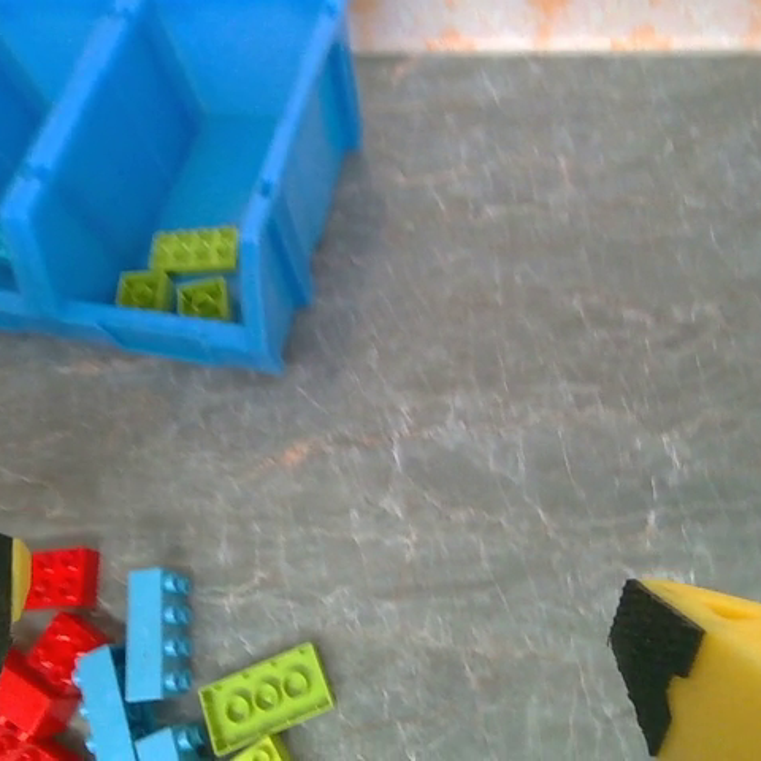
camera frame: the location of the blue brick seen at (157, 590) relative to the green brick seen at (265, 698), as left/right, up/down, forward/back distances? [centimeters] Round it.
Left by 6 cm, up by 5 cm and forward by 1 cm
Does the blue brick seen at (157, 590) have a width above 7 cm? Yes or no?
No
